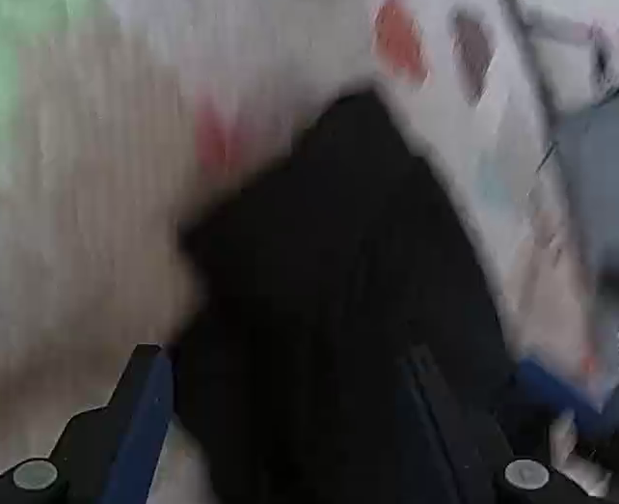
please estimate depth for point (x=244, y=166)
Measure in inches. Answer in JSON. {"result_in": 7.1}
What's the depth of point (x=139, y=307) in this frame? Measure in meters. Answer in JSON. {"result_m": 0.139}
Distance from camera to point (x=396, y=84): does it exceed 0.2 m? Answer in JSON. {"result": true}
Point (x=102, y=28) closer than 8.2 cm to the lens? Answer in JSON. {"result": false}
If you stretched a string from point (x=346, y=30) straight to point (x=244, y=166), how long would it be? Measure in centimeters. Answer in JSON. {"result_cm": 11.3}
